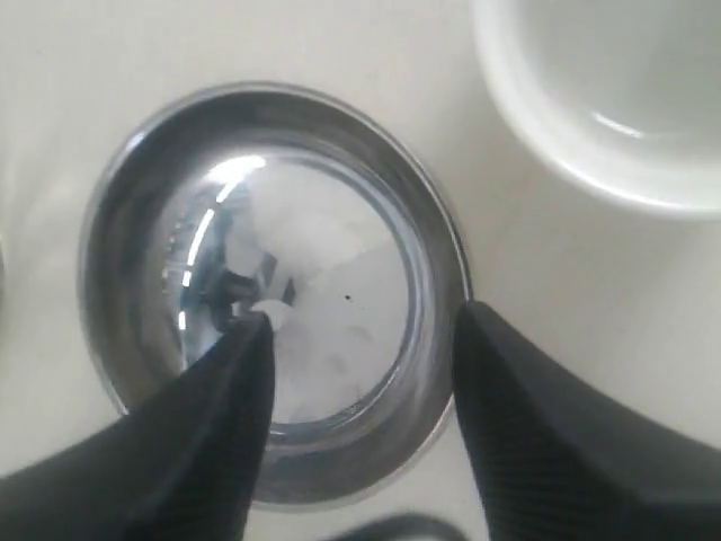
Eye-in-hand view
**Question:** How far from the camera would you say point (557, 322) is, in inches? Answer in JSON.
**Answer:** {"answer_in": 8.4}

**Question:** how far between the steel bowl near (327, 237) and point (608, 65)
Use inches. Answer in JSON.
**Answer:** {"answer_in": 4.9}

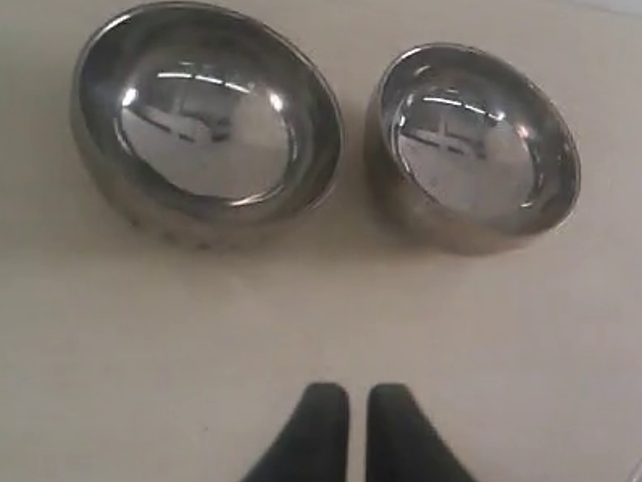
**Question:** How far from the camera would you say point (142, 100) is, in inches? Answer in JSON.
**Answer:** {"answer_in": 17.2}

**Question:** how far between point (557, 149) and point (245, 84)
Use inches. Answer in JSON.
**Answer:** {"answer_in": 8.1}

